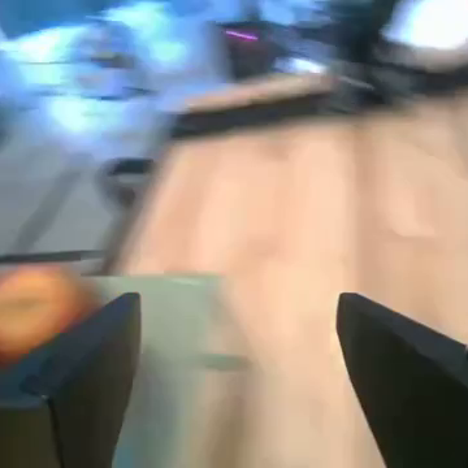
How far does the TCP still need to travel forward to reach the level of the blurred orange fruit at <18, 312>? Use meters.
0.094 meters

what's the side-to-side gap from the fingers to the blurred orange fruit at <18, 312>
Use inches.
left: 4.3 inches

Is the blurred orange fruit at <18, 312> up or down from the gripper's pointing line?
down

